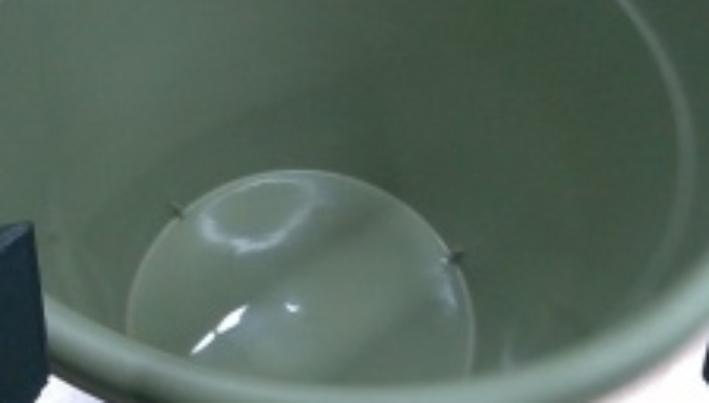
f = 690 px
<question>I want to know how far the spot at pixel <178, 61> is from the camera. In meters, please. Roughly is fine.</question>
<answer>0.24</answer>
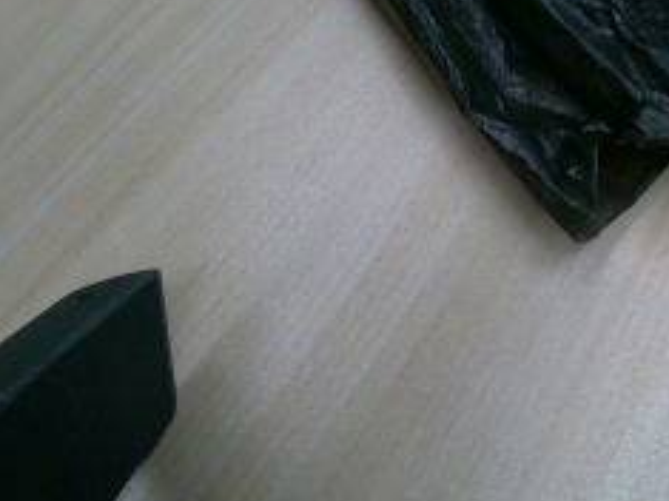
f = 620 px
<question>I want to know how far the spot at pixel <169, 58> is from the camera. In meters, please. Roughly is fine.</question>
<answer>0.14</answer>
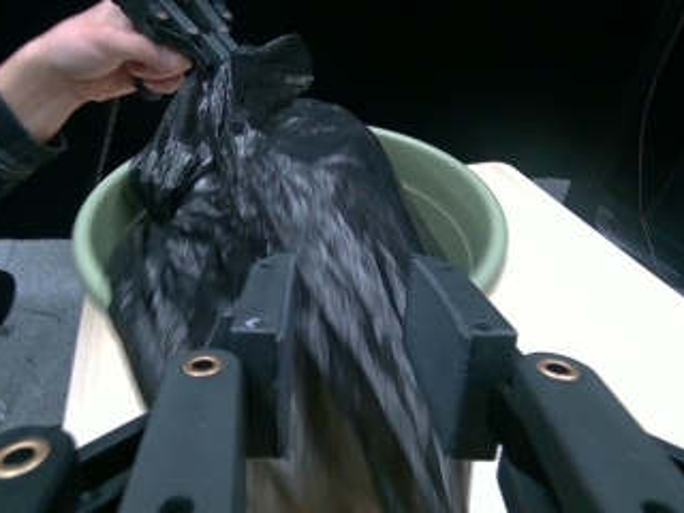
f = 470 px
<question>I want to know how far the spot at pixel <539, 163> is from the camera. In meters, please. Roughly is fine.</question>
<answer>1.58</answer>
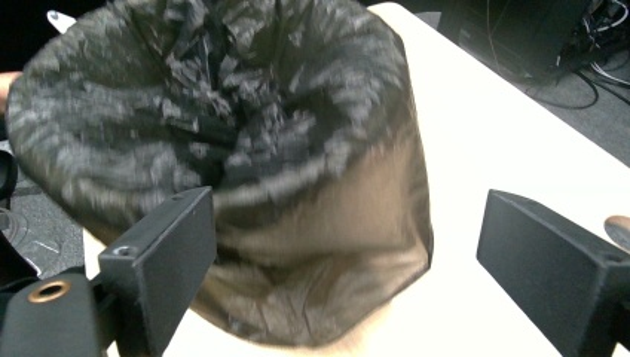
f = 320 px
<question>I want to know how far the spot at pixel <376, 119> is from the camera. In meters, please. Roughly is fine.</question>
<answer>0.16</answer>
